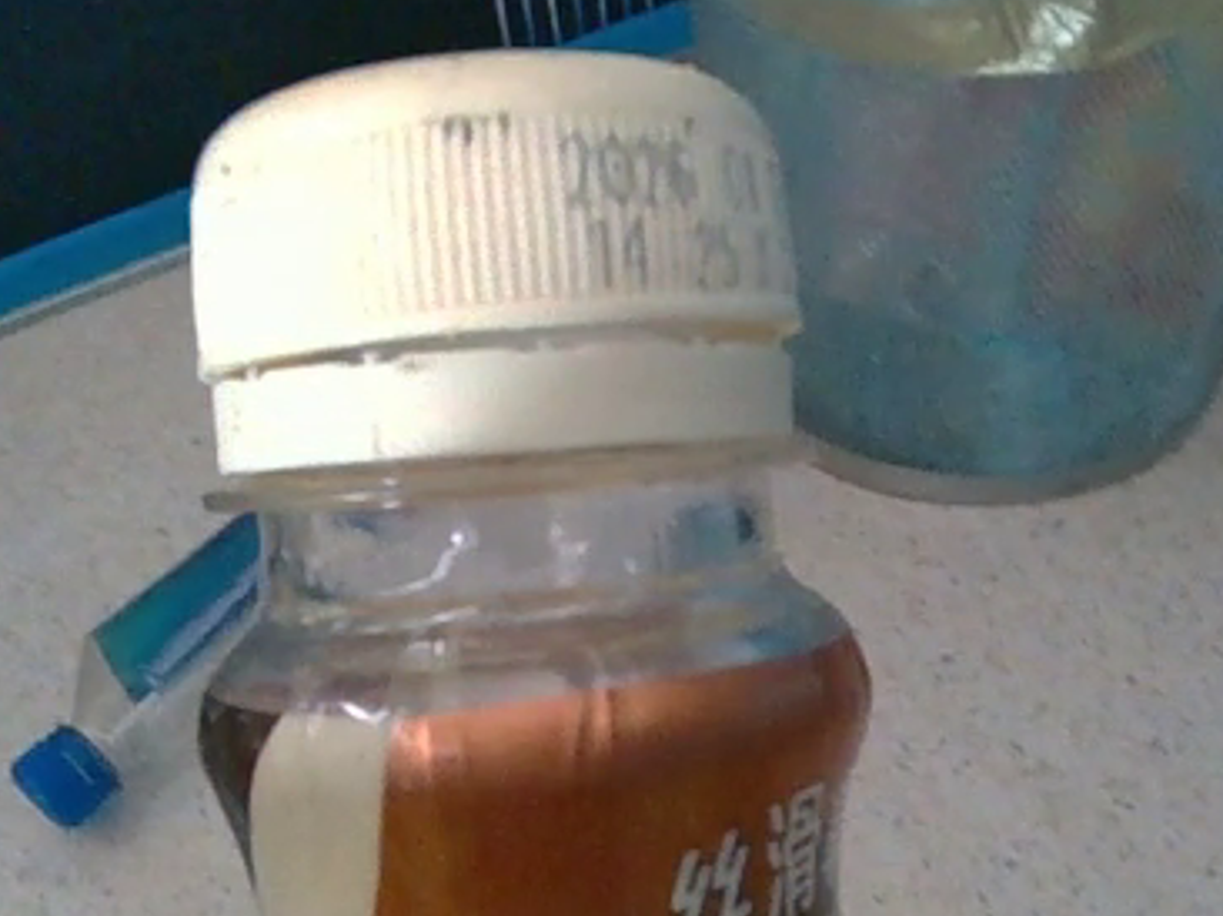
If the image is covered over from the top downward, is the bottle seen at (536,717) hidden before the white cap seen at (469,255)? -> No.
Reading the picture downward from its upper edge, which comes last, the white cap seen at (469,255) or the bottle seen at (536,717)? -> The bottle.
